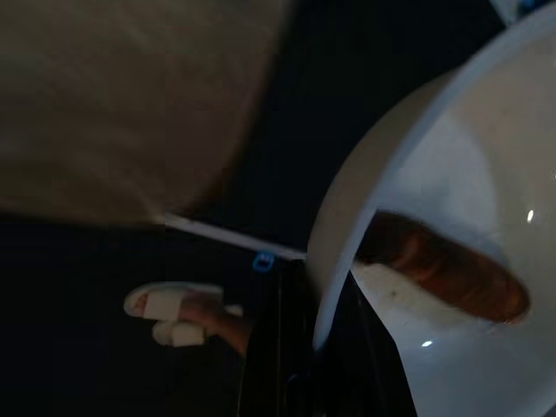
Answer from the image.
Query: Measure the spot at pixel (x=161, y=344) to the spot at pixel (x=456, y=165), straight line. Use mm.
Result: 818 millimetres
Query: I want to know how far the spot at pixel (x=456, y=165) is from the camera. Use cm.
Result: The camera is 13.1 centimetres from the spot at pixel (x=456, y=165).
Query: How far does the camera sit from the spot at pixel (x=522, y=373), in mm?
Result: Estimated at 152 millimetres.
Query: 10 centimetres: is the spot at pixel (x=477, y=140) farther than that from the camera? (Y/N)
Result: Y
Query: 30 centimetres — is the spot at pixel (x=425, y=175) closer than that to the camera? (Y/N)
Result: Y
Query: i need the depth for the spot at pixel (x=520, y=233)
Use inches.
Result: Roughly 6.1 inches.
